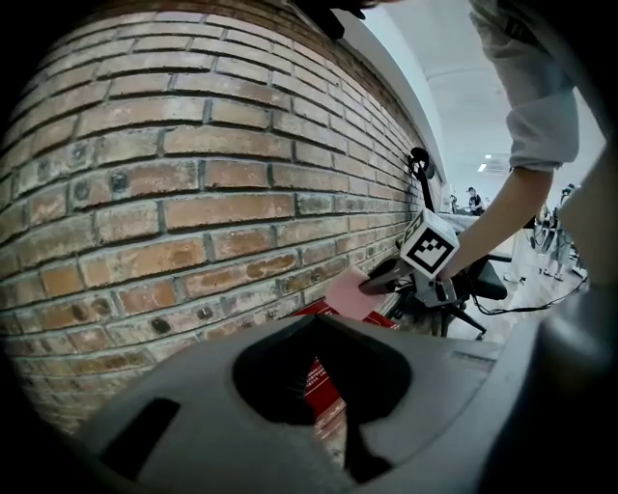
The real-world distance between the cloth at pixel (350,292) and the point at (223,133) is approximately 39 cm.
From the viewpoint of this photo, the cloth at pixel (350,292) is 30 cm away.
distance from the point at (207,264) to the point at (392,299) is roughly 99 cm
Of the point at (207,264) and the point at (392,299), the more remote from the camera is the point at (392,299).
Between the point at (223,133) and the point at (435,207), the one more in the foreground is the point at (223,133).
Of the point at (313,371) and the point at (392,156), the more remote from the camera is the point at (392,156).
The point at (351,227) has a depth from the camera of 45 cm.
